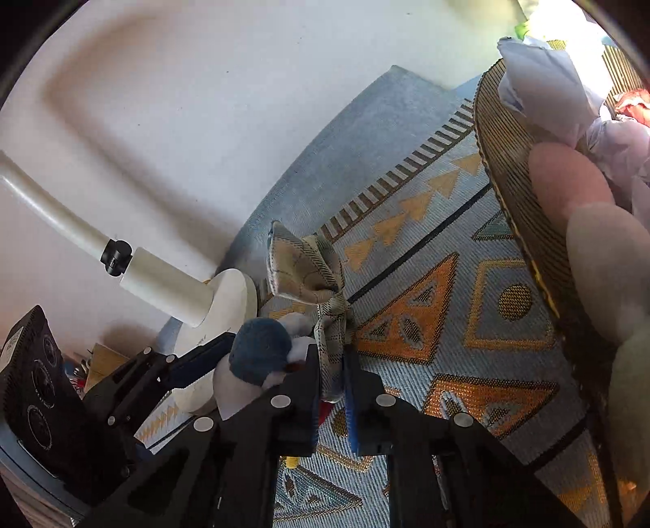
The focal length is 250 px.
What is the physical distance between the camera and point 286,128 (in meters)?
0.21

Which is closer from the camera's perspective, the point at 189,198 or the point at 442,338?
the point at 442,338

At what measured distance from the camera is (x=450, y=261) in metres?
0.12

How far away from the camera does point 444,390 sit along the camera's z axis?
93 mm

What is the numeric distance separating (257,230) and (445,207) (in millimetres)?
192

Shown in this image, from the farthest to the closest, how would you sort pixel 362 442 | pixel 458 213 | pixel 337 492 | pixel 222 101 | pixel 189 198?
1. pixel 189 198
2. pixel 222 101
3. pixel 458 213
4. pixel 337 492
5. pixel 362 442

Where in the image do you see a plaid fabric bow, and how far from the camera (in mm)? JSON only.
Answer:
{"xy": [308, 267], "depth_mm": 103}

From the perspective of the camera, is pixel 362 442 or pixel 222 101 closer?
pixel 362 442

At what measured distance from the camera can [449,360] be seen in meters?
0.10

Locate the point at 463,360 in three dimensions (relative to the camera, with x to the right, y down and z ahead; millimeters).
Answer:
(59, 31, 95)

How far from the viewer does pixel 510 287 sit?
0.307ft

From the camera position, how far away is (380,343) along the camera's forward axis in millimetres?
126

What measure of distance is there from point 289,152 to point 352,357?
0.22 meters

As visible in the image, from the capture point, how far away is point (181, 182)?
21.3cm

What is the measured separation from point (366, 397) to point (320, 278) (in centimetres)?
5.3

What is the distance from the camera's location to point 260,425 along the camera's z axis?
0.07 metres

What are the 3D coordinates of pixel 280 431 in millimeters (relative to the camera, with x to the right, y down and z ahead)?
(-15, 45, 69)

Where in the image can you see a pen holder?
[101,358]

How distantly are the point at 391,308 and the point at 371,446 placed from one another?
7.9cm
